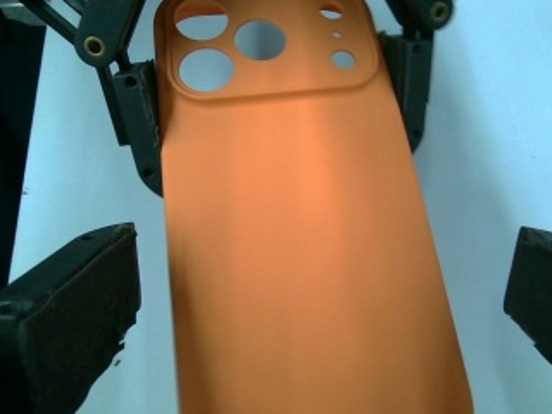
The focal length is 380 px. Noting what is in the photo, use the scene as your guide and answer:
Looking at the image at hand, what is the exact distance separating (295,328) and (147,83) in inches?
3.41

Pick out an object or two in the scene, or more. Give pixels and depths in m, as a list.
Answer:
- case [299,233]: 0.115 m

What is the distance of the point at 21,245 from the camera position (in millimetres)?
177

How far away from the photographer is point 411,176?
0.399 feet

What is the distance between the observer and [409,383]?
105 mm

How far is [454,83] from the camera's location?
0.678ft

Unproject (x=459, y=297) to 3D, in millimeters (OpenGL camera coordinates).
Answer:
(83, -41, -166)

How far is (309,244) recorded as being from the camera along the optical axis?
11.4 centimetres

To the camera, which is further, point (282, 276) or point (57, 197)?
point (57, 197)

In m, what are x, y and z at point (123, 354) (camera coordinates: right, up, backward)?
(-0.064, -0.062, -0.159)

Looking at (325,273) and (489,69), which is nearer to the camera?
(325,273)

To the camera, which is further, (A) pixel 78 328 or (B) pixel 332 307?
(B) pixel 332 307

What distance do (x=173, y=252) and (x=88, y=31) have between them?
65mm

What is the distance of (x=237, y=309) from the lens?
10.8cm

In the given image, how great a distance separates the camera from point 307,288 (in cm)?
11.0

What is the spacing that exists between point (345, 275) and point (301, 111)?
0.056m

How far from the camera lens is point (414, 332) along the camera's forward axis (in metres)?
0.109
